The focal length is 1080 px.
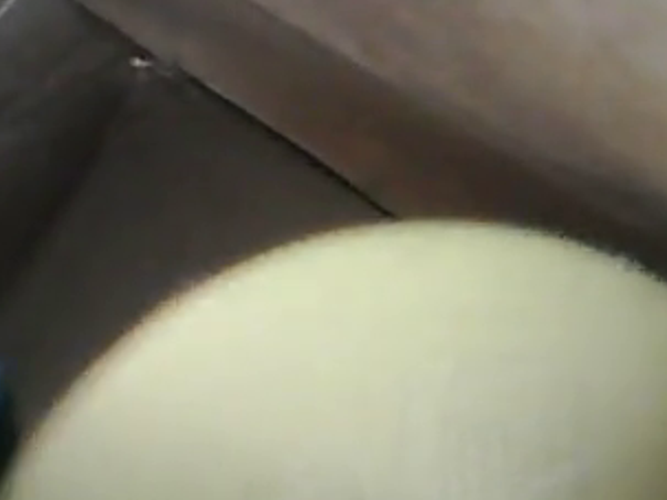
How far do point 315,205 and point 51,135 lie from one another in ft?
0.211

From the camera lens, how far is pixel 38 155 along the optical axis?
0.835 feet

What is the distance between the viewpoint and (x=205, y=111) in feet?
0.906

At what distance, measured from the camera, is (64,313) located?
0.904ft

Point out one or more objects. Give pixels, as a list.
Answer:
- yellow-lidded jar (445,476)

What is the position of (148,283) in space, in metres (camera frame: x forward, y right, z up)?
(0.274, -0.045, -0.008)

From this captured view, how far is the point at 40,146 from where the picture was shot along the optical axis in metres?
0.253

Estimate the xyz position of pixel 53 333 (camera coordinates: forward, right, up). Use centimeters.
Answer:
(27.6, -6.8, -2.0)

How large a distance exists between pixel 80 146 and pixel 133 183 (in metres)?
0.016

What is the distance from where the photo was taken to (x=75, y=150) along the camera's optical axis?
0.883ft

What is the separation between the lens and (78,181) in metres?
0.276

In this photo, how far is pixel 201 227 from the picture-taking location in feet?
0.899

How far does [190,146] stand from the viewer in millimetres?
276
